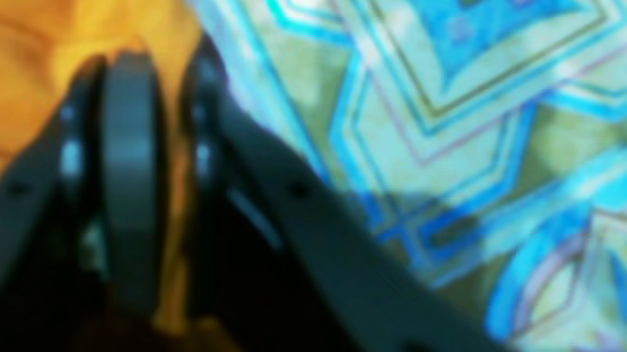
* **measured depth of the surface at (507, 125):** 13.3 cm
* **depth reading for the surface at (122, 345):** 10.5 cm
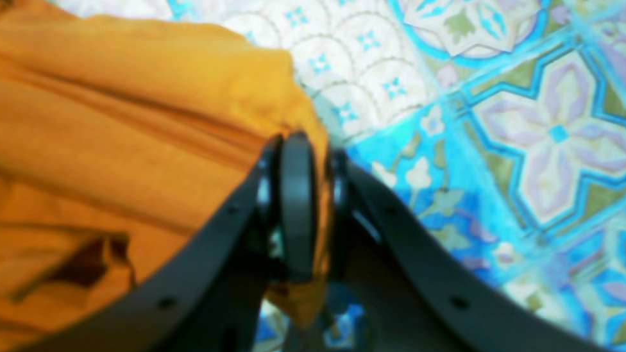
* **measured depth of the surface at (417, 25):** 19.0 cm
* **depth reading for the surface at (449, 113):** 18.0 cm
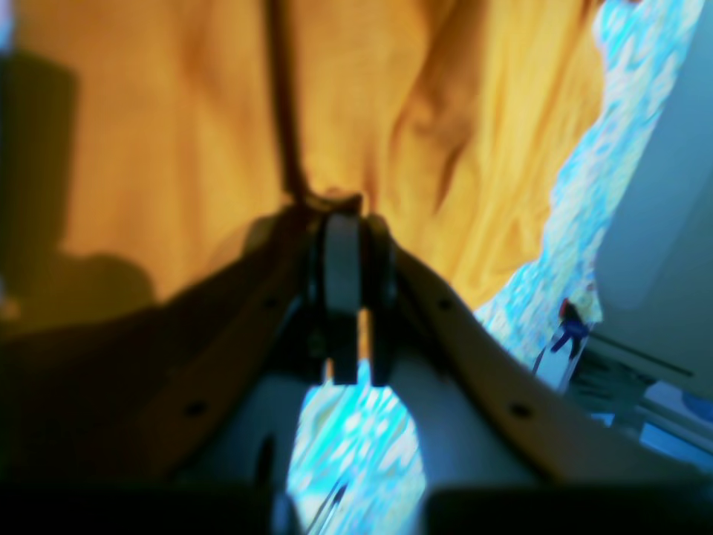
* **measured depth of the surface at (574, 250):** 54.7 cm
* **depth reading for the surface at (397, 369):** 9.7 cm
